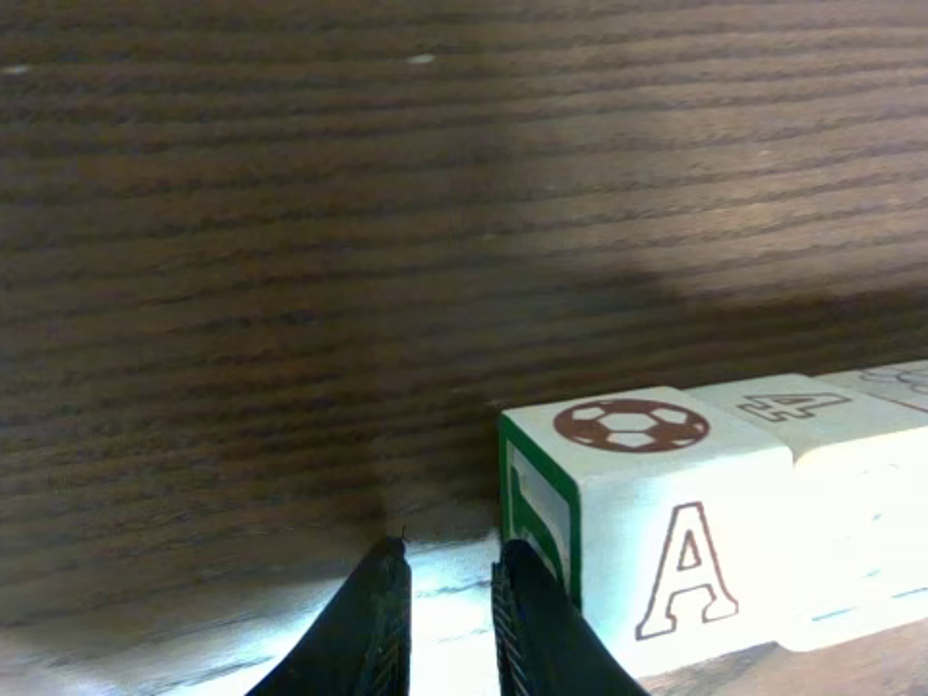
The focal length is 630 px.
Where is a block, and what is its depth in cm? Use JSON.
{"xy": [644, 480], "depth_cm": 7.7}
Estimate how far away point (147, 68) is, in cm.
7.9
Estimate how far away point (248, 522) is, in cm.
9.4
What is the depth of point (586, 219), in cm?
9.9
